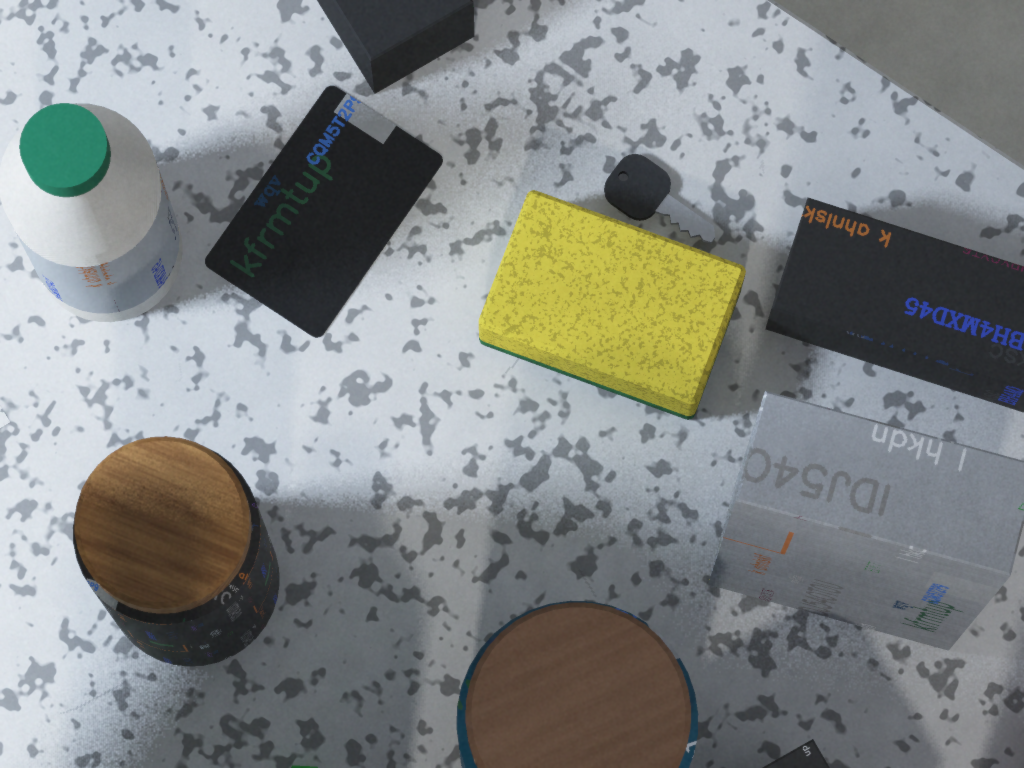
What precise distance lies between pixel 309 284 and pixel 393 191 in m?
0.048

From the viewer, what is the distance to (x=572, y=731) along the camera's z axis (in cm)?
124.6

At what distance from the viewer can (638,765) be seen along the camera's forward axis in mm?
1243

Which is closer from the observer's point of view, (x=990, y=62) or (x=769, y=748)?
(x=769, y=748)

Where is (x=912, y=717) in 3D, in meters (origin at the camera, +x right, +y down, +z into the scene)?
(0.148, 0.123, 1.387)

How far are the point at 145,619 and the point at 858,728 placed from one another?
0.916 feet

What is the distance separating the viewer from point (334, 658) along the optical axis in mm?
1392

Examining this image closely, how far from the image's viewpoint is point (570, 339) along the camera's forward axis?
138.4cm

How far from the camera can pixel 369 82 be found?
56.35 inches

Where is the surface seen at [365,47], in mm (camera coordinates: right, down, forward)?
(-54, -125, 1394)

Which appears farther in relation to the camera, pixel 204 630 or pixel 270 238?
pixel 270 238

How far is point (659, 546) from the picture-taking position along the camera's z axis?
4.595 feet

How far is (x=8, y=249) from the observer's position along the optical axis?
1.424 m

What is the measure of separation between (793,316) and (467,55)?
16.8 cm

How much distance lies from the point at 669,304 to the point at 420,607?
0.479 feet

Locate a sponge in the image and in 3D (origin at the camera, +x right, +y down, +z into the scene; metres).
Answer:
(610, 304), at (0.036, -0.029, 1.387)

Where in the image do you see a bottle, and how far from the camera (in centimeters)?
(91, 211), 130.1 centimeters

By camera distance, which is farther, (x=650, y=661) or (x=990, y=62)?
(x=990, y=62)

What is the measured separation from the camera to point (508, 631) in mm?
1253
